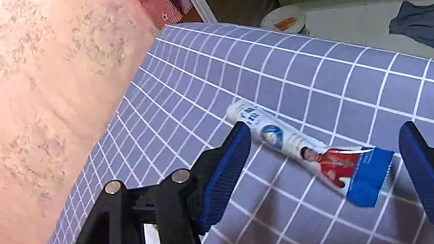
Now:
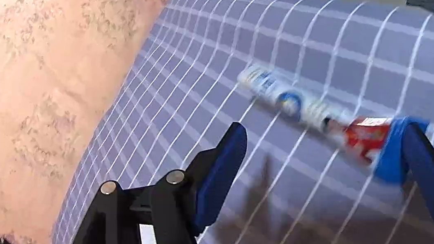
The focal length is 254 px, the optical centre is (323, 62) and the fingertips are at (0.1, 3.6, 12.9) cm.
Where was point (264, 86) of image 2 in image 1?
[250, 119]
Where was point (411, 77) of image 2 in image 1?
[378, 113]
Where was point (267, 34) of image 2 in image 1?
[251, 70]
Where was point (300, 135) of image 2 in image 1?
[282, 163]
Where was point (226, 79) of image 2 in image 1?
[215, 111]
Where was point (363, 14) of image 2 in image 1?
[337, 54]
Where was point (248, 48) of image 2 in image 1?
[234, 83]
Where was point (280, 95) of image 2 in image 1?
[264, 127]
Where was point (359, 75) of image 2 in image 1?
[333, 111]
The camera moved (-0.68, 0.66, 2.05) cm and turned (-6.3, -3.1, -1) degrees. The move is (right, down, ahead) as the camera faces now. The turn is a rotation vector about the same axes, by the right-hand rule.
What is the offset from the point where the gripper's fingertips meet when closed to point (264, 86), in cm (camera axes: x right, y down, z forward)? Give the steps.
In image 1: (250, 119)
Lens distortion: small
Without the rotation = (250, 119) rotated by (6.3, 3.1, 1) degrees = (265, 89)
Disparity in y = 89 − 86 = 3 px, too small to triangulate
Depth by eye ≈ 15.5 cm
Right of the camera = (x − centre x) × depth / focal length = (264 − 323) × 15.5 / 254 = -3.6 cm
Down from the camera = (y − centre y) × depth / focal length = (86 − 62) × 15.5 / 254 = 1.5 cm
Offset = (right, down, depth) − fingertips = (-3.6, 1.5, 15.5) − (0.1, 3.6, 12.9) = (-3.7, -2.1, 2.6) cm
Between the fingers? no
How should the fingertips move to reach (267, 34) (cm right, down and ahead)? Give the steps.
In image 1: (251, 70)
Lens distortion: small
Without the rotation = (251, 70) rotated by (6.3, 3.1, 1) degrees = (266, 41)
Disparity in y = 41 − 34 = 7 px, too small to triangulate
Depth by eye ≈ 20.8 cm
Right of the camera ≈ -4.8 cm
Down from the camera ≈ -2.4 cm
Offset = (right, down, depth) − fingertips = (-4.8, -2.4, 20.8) − (0.1, 3.6, 12.9) = (-4.9, -6.0, 7.9) cm
Between the fingers? no
